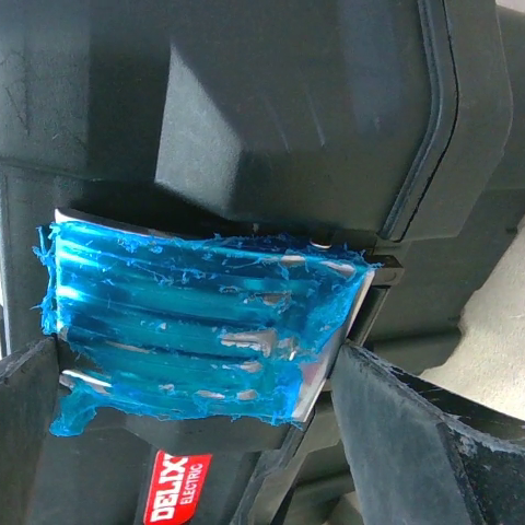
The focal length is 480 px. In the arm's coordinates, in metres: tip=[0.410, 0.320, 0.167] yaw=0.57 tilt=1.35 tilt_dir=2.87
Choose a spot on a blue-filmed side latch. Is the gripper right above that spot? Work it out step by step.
Blue-filmed side latch: at (205, 322)
Spot straight below the gripper: (196, 353)
Offset right in the image ≈ 0.019 m
Offset up in the image ≈ 0.011 m
Image right, in the arm's axes = (cos(yaw), sin(yaw)) = (cos(0.57), sin(0.57)) = (0.842, 0.540)
Image up, in the arm's axes = (-sin(yaw), cos(yaw)) = (-0.540, 0.842)
Move = offset right × image right + offset up × image up = 0.019 × (0.842, 0.540) + 0.011 × (-0.540, 0.842) = (0.010, 0.020) m
Goal = tip + move = (0.410, 0.320) + (0.010, 0.020) = (0.420, 0.340) m
Distance to move = √(0.010² + 0.020²) = 0.022 m
Lined up (within 0.02 m)? 0.022 ≥ 0.02, so no
